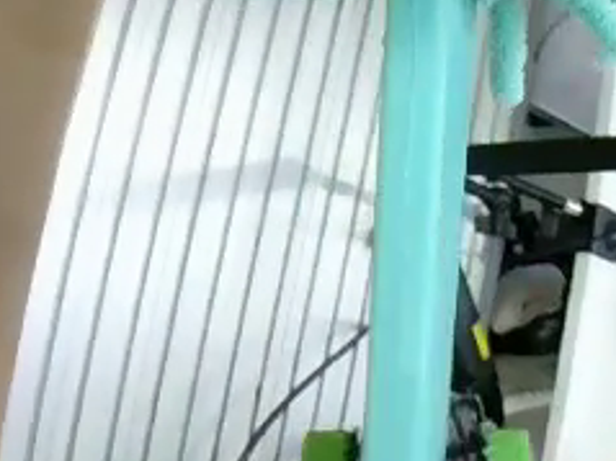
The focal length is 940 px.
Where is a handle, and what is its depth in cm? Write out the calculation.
Pixel: (413, 374)
Edge pixels: (370, 360), (449, 365)
Size in pixels = √((449 − 370)² + (365 − 360)²) = 79 px
Actual size ≈ 1.0 cm
Distance from the camera = focal length × actual size / size in pixels = 940 × 1.0 / 79 = 11.9 cm
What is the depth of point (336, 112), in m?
0.77
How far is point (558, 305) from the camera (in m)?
0.86
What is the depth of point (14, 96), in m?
0.44
